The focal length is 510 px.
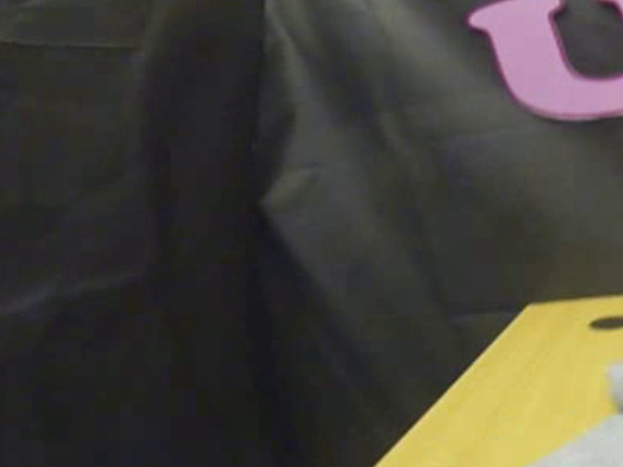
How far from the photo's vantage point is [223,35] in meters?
0.756

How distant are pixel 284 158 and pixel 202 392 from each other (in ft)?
1.430

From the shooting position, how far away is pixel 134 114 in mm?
607

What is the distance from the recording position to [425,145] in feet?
2.378

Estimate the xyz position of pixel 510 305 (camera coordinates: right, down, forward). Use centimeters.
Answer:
(28.5, 11.6, 67.7)

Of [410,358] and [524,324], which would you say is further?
[410,358]

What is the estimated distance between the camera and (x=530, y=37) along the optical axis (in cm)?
61.3

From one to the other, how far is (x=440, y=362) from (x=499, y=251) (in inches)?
9.01

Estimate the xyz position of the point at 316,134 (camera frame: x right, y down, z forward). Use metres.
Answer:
(-0.002, -0.180, 0.816)

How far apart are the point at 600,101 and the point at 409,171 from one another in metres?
0.297

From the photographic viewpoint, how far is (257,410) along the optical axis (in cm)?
68.0

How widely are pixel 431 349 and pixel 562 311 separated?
0.813ft

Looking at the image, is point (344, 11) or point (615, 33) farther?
point (344, 11)

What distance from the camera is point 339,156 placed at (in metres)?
0.800

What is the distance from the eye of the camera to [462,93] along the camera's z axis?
26.99 inches

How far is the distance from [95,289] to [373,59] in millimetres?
541

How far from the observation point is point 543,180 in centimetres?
62.7

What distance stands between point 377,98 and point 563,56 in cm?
28.5

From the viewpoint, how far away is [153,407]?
0.543 m

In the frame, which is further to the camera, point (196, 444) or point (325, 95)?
point (325, 95)

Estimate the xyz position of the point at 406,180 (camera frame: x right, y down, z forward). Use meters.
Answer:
(0.138, -0.090, 0.751)
